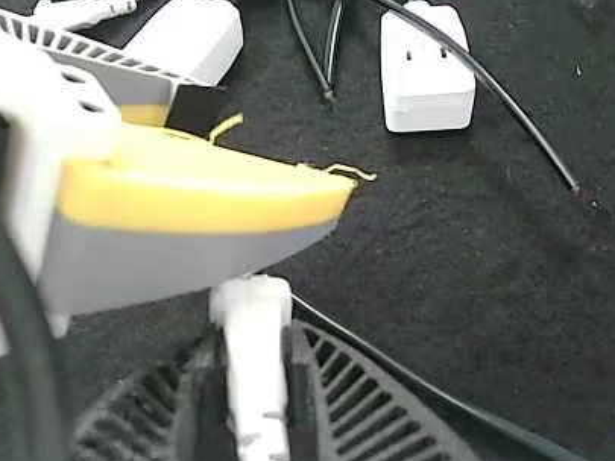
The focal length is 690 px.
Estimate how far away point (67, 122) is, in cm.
9.2
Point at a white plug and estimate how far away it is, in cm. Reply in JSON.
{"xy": [192, 38], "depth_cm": 24.8}
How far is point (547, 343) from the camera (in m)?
0.20
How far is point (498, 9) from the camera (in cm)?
27.4
